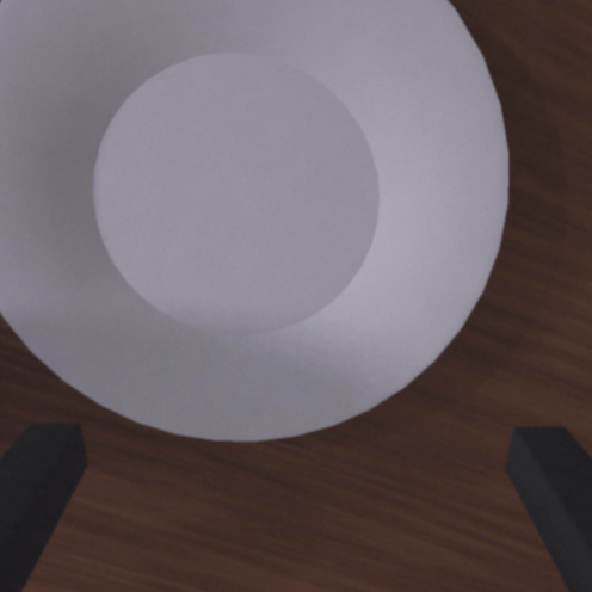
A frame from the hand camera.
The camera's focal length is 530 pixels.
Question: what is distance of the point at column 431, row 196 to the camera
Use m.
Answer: Around 0.17 m

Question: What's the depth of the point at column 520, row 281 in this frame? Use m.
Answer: Around 0.19 m

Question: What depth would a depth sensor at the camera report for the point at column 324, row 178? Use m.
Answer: Around 0.17 m

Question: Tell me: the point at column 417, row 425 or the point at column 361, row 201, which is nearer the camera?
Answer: The point at column 361, row 201

